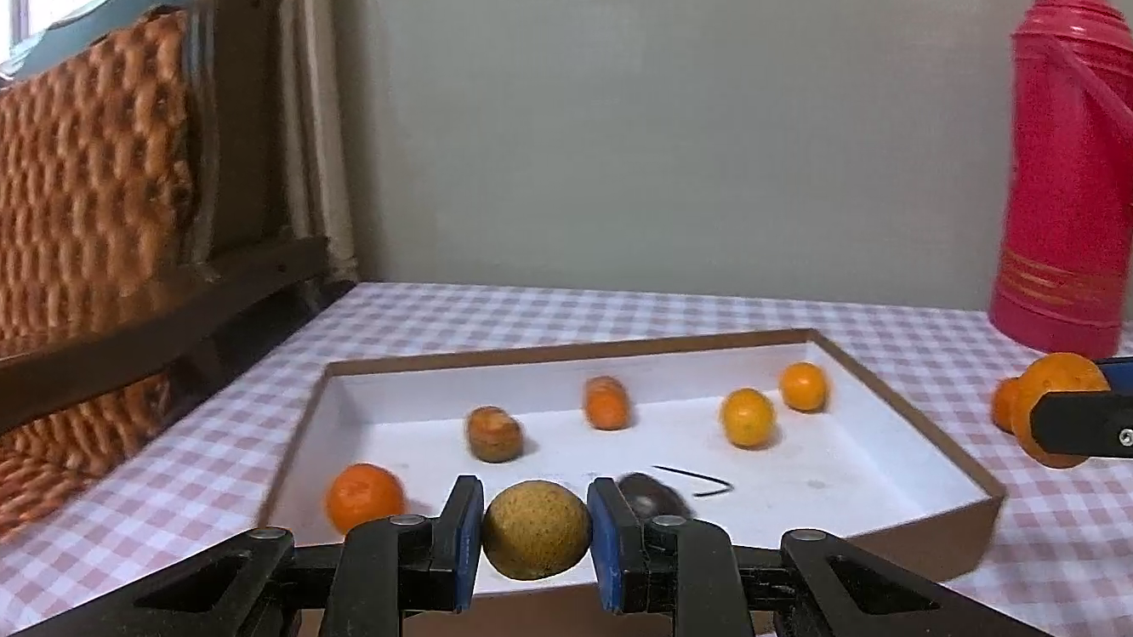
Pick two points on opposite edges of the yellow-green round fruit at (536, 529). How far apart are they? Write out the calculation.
Actual size ≈ 2.2 cm
Opposite edges: (536, 480), (536, 579)
Apparent size = 579 - 480 = 99 px
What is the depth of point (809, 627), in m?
0.075
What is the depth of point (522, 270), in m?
0.713
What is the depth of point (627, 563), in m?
0.100
